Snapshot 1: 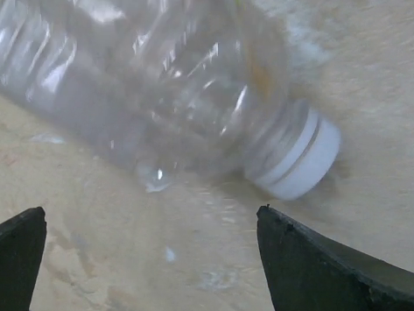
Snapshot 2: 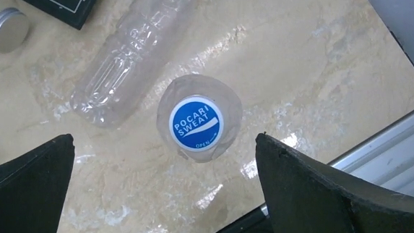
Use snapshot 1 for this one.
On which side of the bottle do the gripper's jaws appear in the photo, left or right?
right
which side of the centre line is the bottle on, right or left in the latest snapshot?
left
